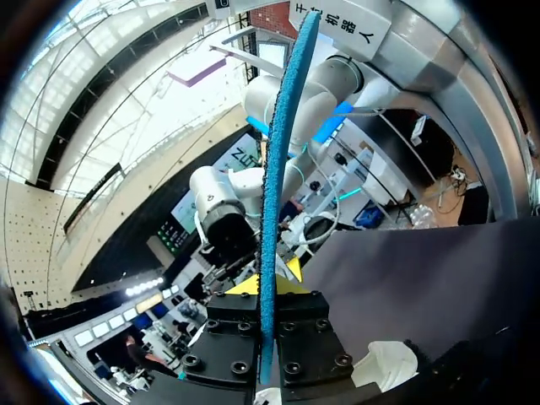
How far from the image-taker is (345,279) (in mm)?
511

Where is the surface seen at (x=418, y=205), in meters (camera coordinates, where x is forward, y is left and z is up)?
(1.441, -1.650, 0.015)

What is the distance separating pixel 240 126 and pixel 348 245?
624.3 centimetres

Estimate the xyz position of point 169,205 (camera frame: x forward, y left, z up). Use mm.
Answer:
(5809, 3615, 50)

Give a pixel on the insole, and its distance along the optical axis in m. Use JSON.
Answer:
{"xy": [274, 169], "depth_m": 0.066}

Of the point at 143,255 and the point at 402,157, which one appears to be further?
the point at 143,255

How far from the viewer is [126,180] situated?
4.295 meters

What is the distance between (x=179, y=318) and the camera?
14.693ft

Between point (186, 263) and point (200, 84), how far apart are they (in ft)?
19.339

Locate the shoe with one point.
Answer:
(384, 364)

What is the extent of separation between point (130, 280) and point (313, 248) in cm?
680.2

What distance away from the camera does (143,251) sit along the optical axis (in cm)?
531.6

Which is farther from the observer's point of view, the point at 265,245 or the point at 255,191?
the point at 255,191

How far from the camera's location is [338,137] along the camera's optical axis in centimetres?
310.5

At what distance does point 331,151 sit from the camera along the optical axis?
3608 millimetres

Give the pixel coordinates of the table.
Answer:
[422, 279]

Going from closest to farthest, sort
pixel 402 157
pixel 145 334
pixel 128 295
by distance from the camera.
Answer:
pixel 402 157
pixel 145 334
pixel 128 295

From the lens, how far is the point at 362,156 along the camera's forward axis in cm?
222.5

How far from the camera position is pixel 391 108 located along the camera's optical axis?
1.251ft

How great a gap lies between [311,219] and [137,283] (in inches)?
264.56
